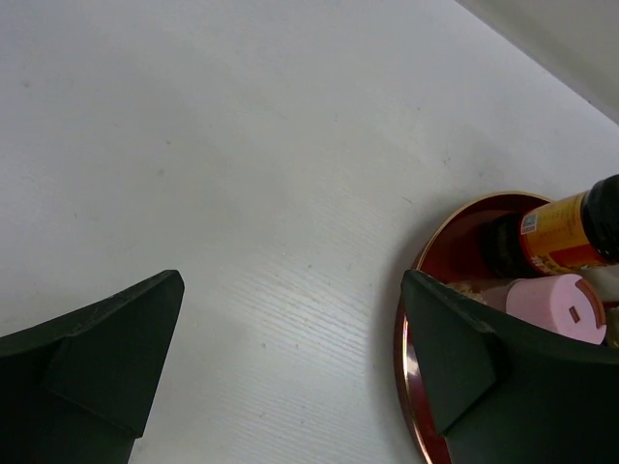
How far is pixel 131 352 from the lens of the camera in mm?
107

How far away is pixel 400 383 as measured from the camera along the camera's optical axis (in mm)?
279

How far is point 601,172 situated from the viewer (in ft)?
1.473

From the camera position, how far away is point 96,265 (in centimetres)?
24.5

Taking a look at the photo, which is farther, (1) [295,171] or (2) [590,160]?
(2) [590,160]

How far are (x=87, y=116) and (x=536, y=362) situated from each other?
29.9cm

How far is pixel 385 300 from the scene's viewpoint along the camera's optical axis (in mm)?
309

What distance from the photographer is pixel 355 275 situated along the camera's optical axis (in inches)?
12.03

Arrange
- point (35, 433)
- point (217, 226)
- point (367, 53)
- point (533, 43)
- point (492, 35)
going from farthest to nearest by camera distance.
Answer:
point (533, 43) > point (492, 35) > point (367, 53) > point (217, 226) > point (35, 433)

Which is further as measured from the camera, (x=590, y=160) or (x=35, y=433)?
(x=590, y=160)

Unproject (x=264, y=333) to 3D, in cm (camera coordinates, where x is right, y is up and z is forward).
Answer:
(-2.7, -6.9, 27.0)

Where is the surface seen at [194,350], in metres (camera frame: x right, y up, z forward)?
(-0.072, -0.076, 0.252)

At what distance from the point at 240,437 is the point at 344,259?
0.149 m

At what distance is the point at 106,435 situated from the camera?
0.310 ft

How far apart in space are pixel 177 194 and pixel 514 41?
1.530ft

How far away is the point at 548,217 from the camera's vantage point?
0.954 feet

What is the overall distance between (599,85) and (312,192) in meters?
0.461

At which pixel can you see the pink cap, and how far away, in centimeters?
[565,305], 22.2 centimeters
